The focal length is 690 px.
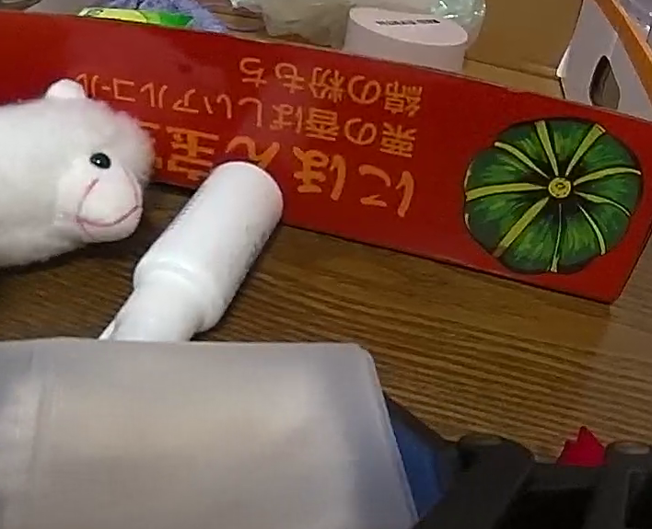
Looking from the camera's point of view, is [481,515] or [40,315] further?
[40,315]

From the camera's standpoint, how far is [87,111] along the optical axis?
208 mm

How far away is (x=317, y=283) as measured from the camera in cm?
22.7

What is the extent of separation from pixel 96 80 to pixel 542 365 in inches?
7.07

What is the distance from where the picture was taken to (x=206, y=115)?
0.227m

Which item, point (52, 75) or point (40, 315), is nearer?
point (40, 315)

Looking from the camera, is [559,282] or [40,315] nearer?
[40,315]

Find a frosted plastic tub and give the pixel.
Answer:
(173, 433)

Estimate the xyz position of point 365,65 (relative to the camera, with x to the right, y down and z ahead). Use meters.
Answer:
(0.013, -0.060, 0.203)

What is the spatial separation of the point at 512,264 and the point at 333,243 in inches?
2.54

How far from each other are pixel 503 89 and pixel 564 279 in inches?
2.92

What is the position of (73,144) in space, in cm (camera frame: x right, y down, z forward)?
(-7.7, -3.7, 19.8)

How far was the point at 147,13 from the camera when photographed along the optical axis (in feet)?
1.096

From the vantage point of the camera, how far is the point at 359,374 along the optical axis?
0.126 metres

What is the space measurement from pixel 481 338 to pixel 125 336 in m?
0.111

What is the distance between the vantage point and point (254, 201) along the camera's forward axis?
0.217m

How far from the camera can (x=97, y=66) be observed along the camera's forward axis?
223mm

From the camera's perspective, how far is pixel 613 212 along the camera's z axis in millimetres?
213
